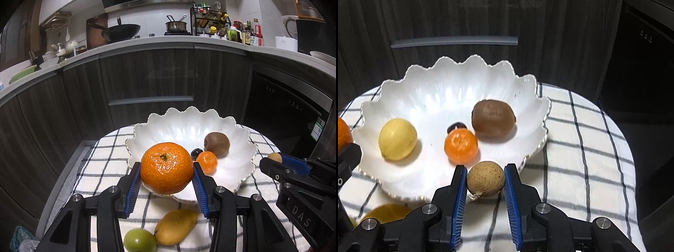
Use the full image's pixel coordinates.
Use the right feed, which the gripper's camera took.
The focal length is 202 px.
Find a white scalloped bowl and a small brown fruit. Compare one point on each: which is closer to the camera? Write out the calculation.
White scalloped bowl: at (403, 95), depth ≈ 35.0 cm
Small brown fruit: at (485, 179), depth ≈ 10.6 cm
Compare the depths: 10.6 < 35.0
Closer to the camera: small brown fruit
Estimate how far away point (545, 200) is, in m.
0.234
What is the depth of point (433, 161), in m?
0.280
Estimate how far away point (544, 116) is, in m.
0.257
